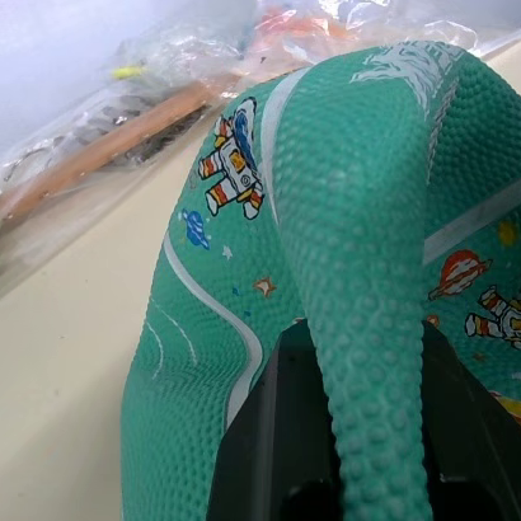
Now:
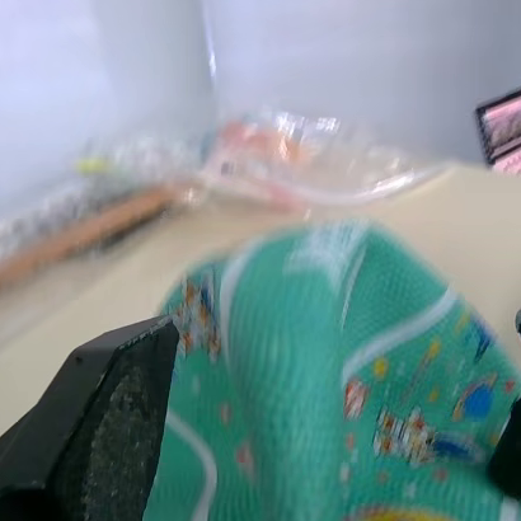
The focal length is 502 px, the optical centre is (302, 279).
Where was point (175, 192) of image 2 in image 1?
[213, 92]
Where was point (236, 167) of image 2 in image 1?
[277, 56]
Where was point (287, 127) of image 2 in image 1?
[332, 8]
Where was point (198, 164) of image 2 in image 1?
[236, 59]
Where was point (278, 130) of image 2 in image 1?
[321, 12]
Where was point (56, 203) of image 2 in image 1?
[94, 113]
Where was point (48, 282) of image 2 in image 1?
[91, 192]
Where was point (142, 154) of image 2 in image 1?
[177, 54]
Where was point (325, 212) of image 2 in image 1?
hidden
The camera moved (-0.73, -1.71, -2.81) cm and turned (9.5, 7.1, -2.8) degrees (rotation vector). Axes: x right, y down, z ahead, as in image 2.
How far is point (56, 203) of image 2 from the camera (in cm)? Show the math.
Same point in image 1: (94, 113)
Lens distortion: small
Corrected for the turn = (94, 113) rotated by (-9.5, -7.1, 2.8) degrees = (34, 183)
Disparity in x = 34 - 56 = -22 px
Pixels from centre = 34 - 302 = -268 px
Depth = (focal length × move right - pixels from centre × move ahead) / disparity = (502 × (-0.73) - (-268) × (-2.81)) / (-22) = (-366.46 - 753.08) / (-22) = -1119.54 / (-22) = 50.9 cm
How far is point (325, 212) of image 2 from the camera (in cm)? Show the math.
Same point in image 1: hidden, so can't triangulate
Depth ≈ 49.7 cm
